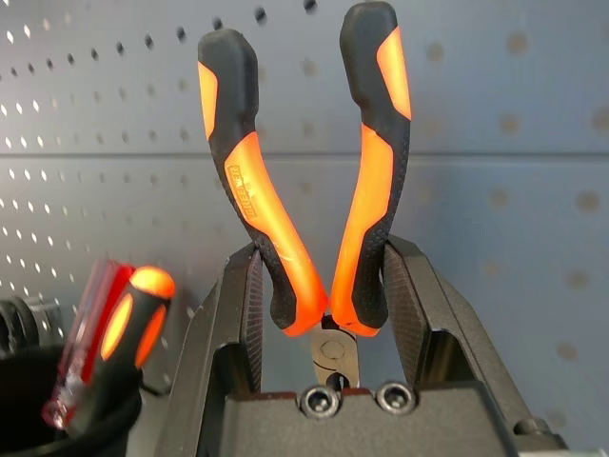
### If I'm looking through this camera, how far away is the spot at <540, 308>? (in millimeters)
The depth is 155 millimetres.

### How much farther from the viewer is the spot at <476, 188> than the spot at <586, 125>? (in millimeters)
23 millimetres more distance.

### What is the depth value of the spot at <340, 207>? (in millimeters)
Its depth is about 189 millimetres.

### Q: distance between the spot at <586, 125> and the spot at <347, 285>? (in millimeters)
roughly 111 millimetres

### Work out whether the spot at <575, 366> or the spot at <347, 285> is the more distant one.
The spot at <575, 366>, by depth.

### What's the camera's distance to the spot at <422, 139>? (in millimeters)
I'd estimate 167 millimetres.

